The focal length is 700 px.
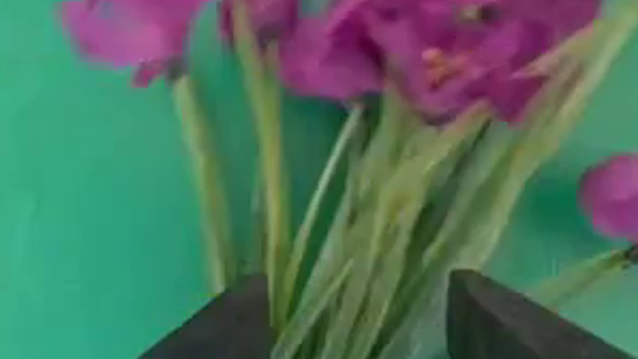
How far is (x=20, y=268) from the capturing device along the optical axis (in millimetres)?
162

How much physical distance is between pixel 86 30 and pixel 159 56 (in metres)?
0.020

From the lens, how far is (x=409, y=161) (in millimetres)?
148

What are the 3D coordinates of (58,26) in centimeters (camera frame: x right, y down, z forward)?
(-6.3, -3.7, 16.3)

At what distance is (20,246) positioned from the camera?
0.532 feet

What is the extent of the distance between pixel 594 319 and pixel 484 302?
0.093 m

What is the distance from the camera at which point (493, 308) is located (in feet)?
0.290

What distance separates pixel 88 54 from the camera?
16.2 centimetres

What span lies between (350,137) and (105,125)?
5.8cm

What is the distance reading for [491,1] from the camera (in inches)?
5.40

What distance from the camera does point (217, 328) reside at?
0.267 feet

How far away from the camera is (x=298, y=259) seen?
155 millimetres

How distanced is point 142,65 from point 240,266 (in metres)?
0.052

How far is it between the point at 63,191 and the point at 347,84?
0.073m

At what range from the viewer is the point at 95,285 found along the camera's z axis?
0.535 ft

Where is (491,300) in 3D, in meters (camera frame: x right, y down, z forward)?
(0.023, 0.016, 0.092)

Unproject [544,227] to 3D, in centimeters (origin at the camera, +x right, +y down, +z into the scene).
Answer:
(5.4, 1.2, 17.0)

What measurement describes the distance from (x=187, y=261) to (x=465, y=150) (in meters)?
0.070
